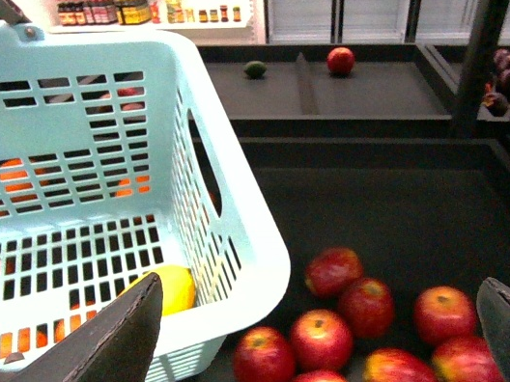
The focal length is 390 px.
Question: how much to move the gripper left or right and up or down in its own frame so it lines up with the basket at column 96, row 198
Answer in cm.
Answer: 22 cm to the left; 13 cm down

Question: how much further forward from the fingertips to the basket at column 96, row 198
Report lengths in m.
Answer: roughly 0.28 m

